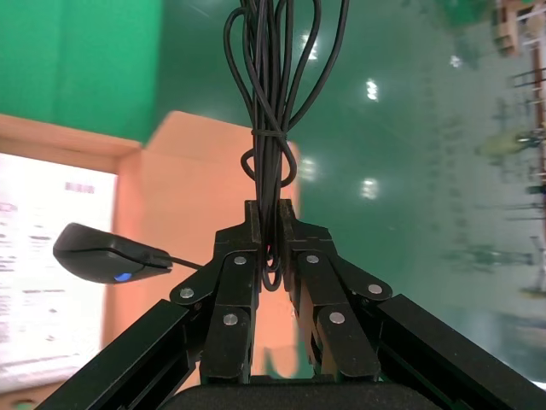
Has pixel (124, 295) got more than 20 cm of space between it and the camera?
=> yes
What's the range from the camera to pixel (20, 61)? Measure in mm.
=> 335 mm
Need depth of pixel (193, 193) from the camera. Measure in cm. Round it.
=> 41 cm
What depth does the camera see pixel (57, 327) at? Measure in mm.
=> 344 mm
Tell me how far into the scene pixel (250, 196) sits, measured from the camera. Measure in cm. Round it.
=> 47 cm
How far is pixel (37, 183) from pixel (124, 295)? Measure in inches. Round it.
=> 5 in
